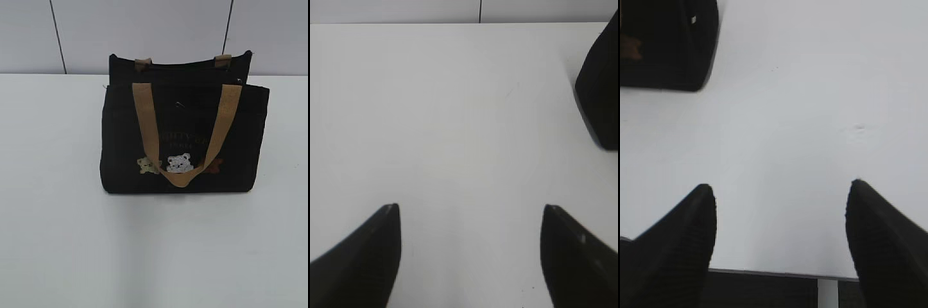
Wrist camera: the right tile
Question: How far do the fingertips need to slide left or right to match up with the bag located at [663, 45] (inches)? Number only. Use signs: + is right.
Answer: -5.6

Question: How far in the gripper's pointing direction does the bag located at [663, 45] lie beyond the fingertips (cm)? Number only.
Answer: 31.3

